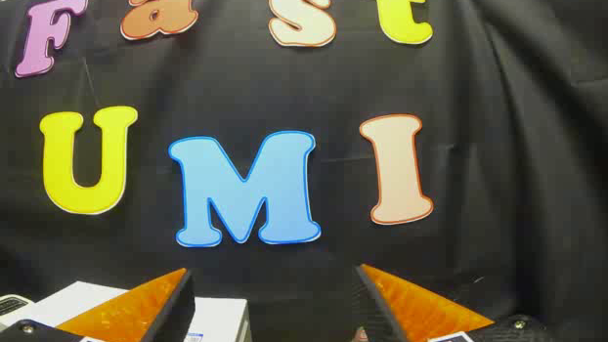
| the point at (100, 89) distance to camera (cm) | 67.6 |
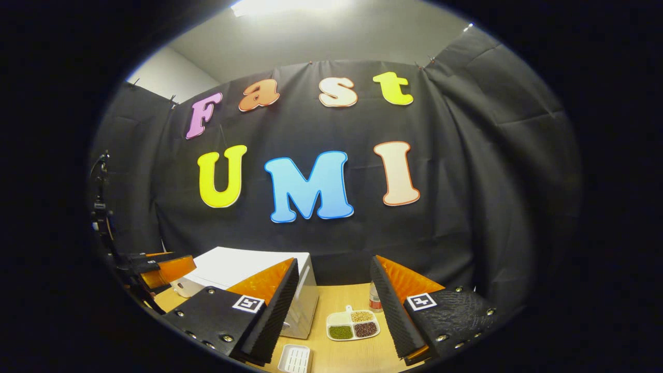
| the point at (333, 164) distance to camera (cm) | 69.6 |
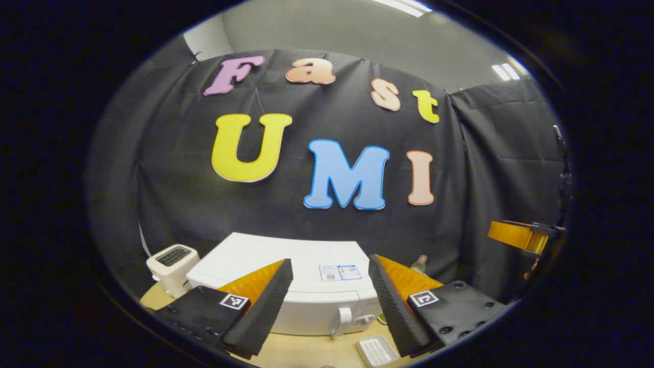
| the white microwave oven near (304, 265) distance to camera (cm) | 34.2 |
